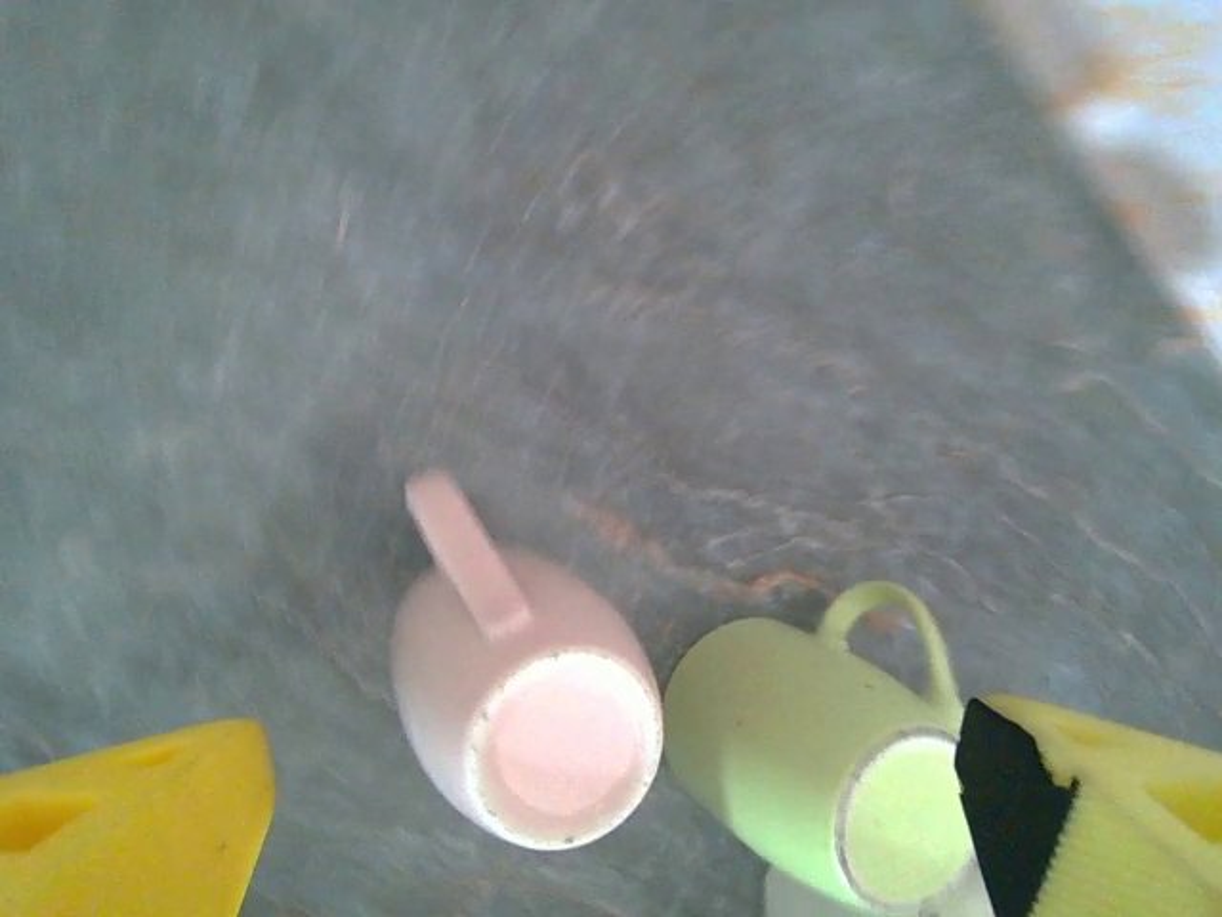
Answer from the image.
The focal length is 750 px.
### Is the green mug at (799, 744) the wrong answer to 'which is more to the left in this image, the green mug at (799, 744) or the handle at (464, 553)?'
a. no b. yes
b.

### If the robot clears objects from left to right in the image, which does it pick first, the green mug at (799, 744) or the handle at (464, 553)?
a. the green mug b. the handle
b.

